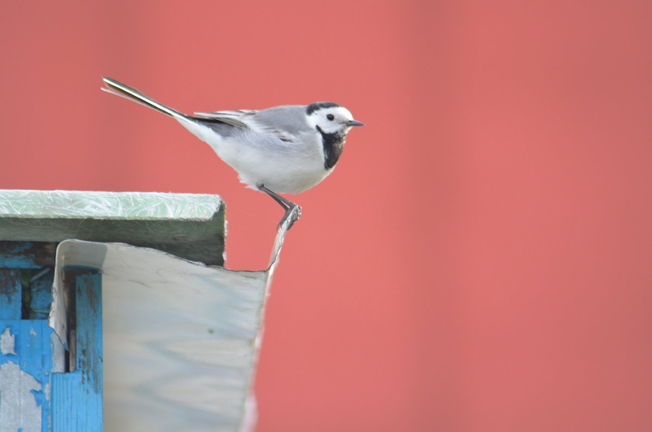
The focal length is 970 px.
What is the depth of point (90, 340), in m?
0.45
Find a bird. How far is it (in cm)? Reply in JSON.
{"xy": [266, 141], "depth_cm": 62.5}
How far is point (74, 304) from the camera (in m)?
0.45
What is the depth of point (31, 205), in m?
0.41
